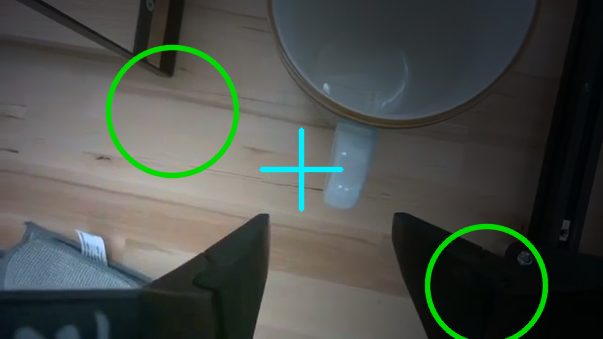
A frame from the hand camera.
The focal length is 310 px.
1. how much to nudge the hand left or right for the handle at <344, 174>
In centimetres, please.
right: 0.7
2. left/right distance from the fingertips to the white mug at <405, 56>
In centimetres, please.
right: 6.3
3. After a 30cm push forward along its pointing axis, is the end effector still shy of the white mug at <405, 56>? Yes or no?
no
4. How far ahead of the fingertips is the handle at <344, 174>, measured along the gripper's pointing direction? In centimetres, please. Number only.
2.3
